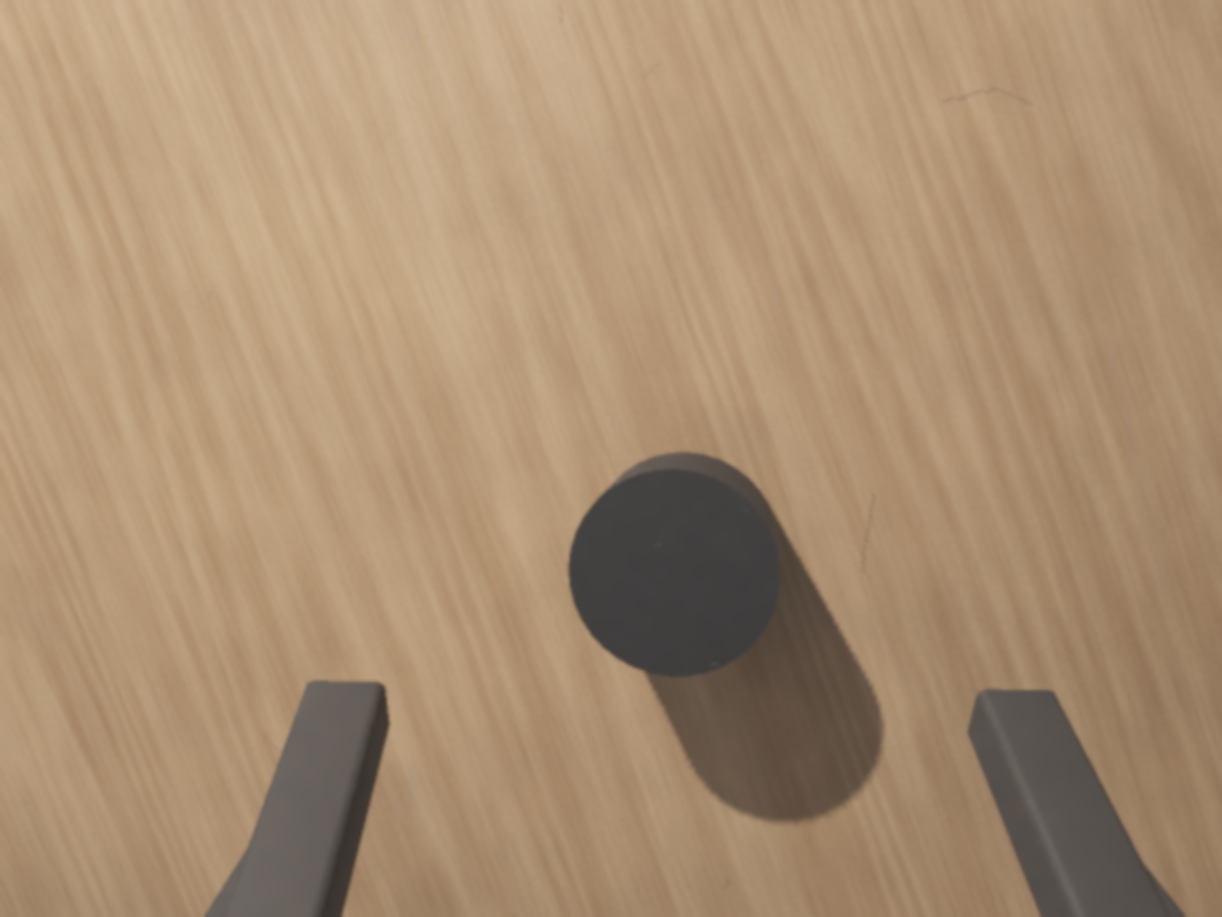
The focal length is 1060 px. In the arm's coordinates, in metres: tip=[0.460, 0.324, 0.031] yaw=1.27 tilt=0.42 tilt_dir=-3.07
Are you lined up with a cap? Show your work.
Cap: pixel (676, 566)
Spot straight below the gripper: (709, 585)
Offset right in the picture ≈ -0.005 m
Offset up in the picture ≈ 0.004 m
Picture right, in the arm's axes = (cos(yaw), sin(yaw)) = (cos(1.27), sin(1.27)) = (0.296, 0.955)
Picture up, in the arm's axes = (-sin(yaw), cos(yaw)) = (-0.955, 0.296)
Move = offset right × picture right + offset up × picture up = -0.005 × (0.296, 0.955) + 0.004 × (-0.955, 0.296) = (-0.005, -0.004) m
New position = tip + move = (0.460, 0.324) + (-0.005, -0.004) = (0.455, 0.320) m
Length of the move = √((-0.005)² + (-0.004)²) = 0.006 m
Lined up (within 0.02 m)? 0.006 < 0.02, so yes
